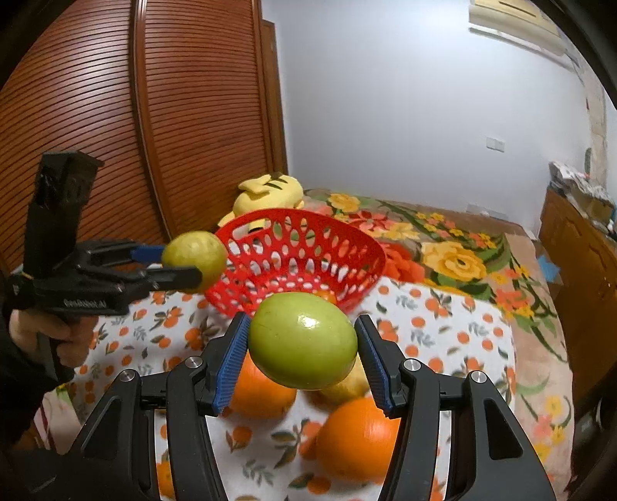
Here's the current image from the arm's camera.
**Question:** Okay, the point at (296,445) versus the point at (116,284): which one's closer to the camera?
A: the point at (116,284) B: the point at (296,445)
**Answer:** A

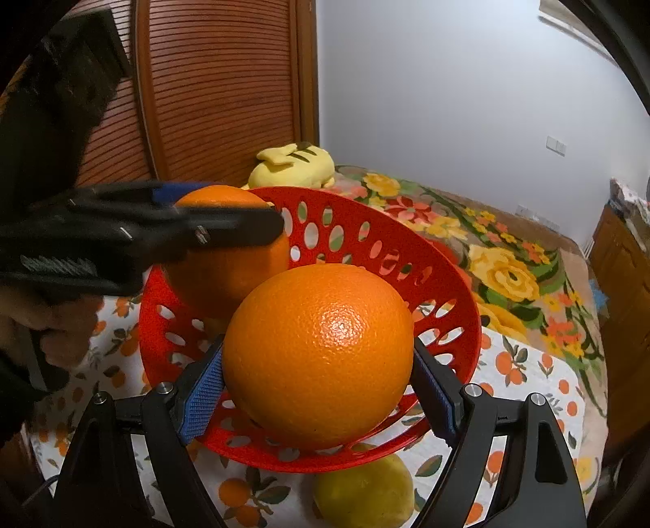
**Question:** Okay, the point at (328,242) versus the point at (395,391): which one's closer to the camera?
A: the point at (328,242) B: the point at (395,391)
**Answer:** B

